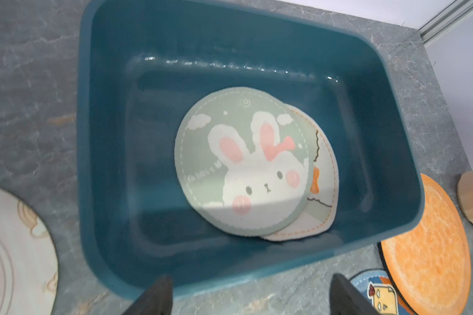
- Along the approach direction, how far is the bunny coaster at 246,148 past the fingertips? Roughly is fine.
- The bunny coaster at 246,148 is 18 centimeters ahead.
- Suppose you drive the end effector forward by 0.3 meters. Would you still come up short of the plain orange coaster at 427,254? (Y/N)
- N
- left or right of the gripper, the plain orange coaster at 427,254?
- From what I can see, right.
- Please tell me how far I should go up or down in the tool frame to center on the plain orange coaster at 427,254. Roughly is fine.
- It's 17 centimeters down.
